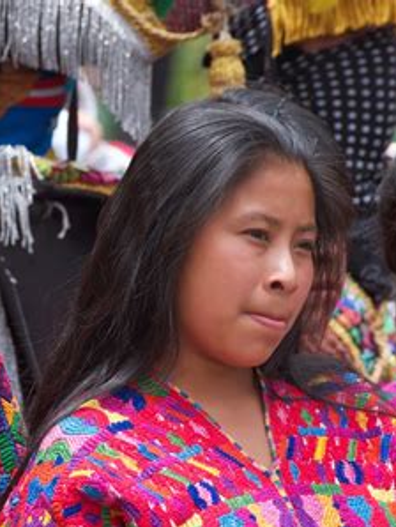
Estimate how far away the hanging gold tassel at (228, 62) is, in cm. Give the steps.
Edges: (221, 32), (230, 88)
Actual size ≈ 12.3 cm
Apparent size = √((230 - 221)² + (88 - 32)²) = 57 px
Focal length ≈ 3490 px
Depth = focal length · actual size / apparent size = 3490 · 12.3 / 57 = 753.1 cm
